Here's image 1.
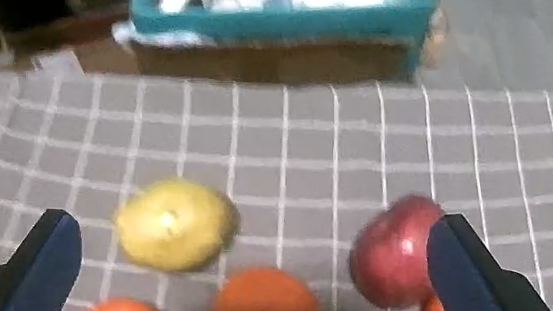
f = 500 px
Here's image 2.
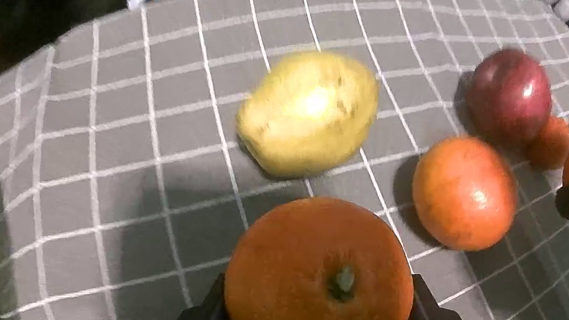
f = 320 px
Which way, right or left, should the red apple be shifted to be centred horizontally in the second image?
left
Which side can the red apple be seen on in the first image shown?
right
